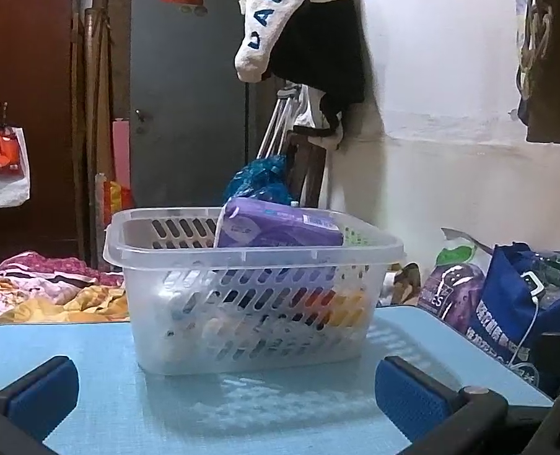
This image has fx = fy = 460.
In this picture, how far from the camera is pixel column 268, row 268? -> Approximately 15.5 inches.
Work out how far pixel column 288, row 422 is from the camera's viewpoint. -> Approximately 14.3 inches.
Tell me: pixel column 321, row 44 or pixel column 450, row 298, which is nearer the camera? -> Pixel column 450, row 298.
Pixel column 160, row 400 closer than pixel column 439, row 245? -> Yes.
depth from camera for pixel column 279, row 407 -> Approximately 15.1 inches.
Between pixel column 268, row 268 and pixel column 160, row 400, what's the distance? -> Approximately 5.9 inches.
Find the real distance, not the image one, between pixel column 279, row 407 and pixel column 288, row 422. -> Approximately 0.9 inches.
